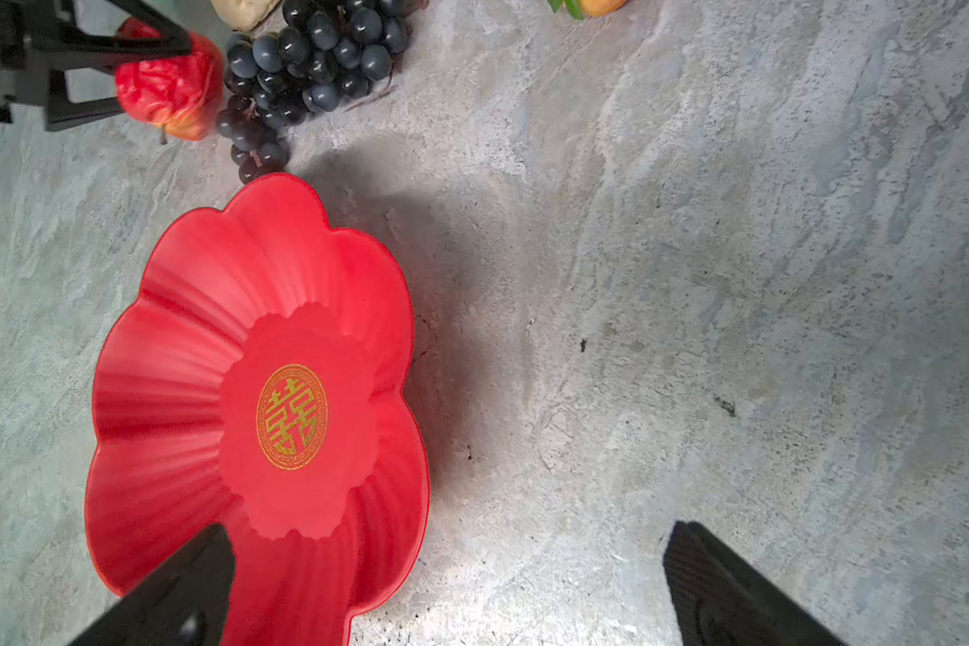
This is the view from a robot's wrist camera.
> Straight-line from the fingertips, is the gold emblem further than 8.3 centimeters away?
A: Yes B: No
A
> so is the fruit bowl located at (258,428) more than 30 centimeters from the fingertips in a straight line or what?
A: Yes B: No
B
